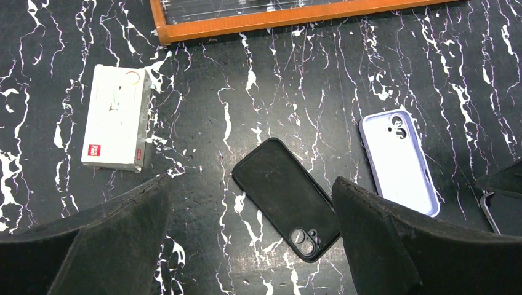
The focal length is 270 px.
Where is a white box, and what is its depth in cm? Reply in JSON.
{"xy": [113, 150], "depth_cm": 28.2}
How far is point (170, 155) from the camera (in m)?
0.322
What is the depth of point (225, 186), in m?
0.326
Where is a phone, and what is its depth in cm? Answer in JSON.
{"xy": [388, 132], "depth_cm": 36.6}
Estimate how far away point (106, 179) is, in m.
0.308
